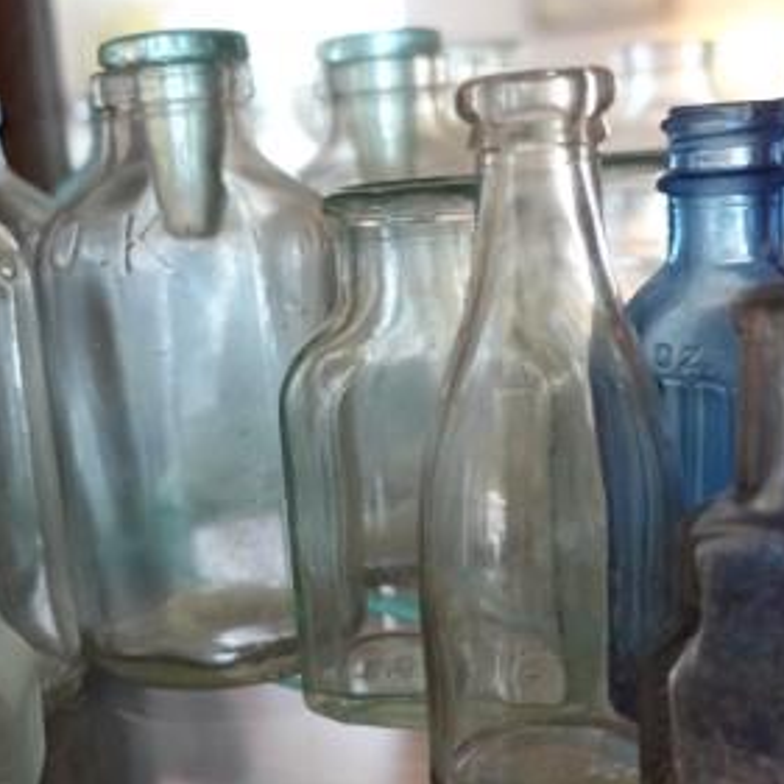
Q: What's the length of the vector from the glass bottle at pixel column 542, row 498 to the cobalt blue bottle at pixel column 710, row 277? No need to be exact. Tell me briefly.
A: Somewhere around 5 centimetres.
